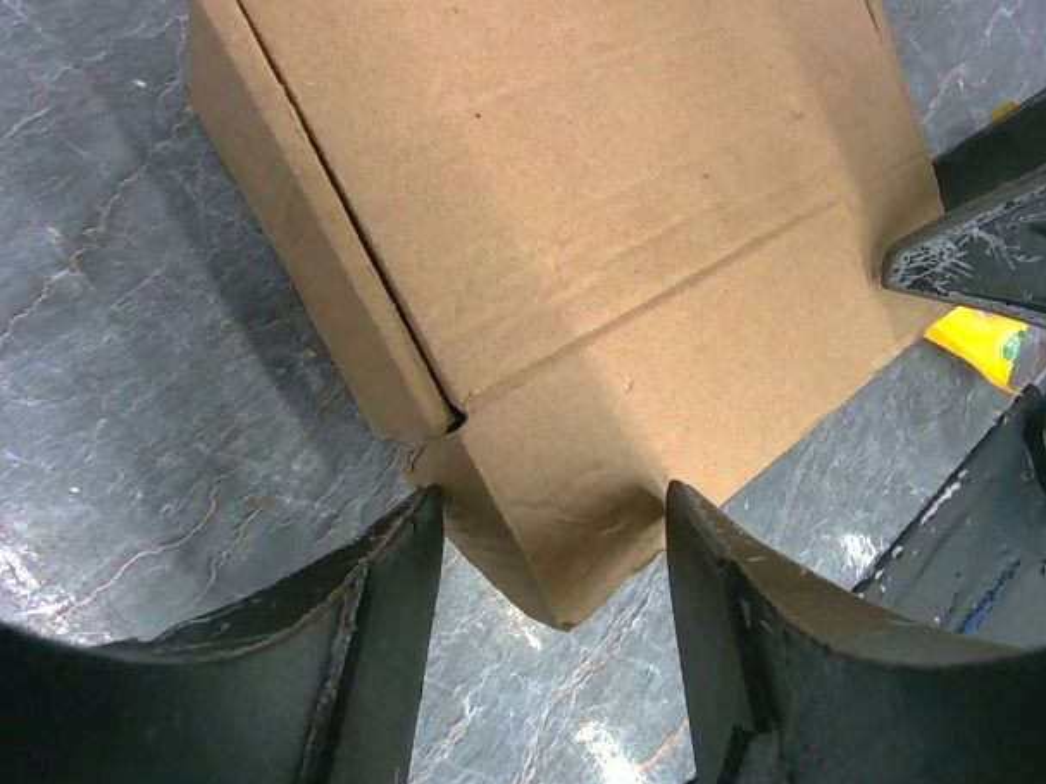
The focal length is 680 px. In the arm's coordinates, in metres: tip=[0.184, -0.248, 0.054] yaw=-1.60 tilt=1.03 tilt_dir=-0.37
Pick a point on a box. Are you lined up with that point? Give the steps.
Box: at (569, 224)
Spot straight below the gripper: (551, 503)
Error right in the picture ≈ -0.001 m
Error up in the picture ≈ 0.059 m
Picture right, in the arm's axes = (cos(yaw), sin(yaw)) = (cos(-1.60), sin(-1.60)) = (-0.029, -1.000)
Picture up, in the arm's axes = (-sin(yaw), cos(yaw)) = (1.000, -0.029)
Move = error right × picture right + error up × picture up = -0.001 × (-0.029, -1.000) + 0.059 × (1.000, -0.029) = (0.059, -0.001) m
New position = tip + move = (0.184, -0.248) + (0.059, -0.001) = (0.243, -0.249) m
Distance to move = √(0.059² + (-0.001)²) = 0.059 m
Lined up (within 0.02 m)? 0.059 ≥ 0.02, so no
